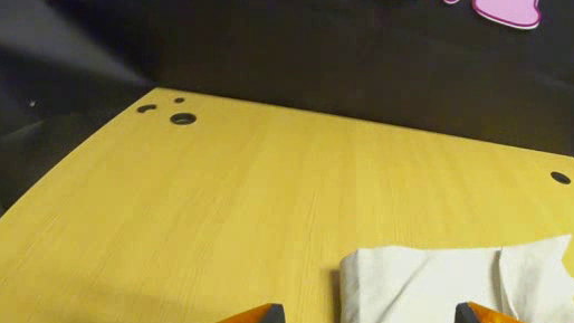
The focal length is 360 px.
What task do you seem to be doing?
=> I seem to be handling a piece of cloth on a table, perhaps to fold or move it.
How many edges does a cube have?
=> A cube has twelve edges.
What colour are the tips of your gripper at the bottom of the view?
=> Orange and black
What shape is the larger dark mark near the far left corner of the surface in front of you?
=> Oval
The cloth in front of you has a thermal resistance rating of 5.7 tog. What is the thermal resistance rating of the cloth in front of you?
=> The cloth's thermal resistance rating is 5.7 tog.
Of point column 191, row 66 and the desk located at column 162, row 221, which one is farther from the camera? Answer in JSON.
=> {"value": "point column 191, row 66"}
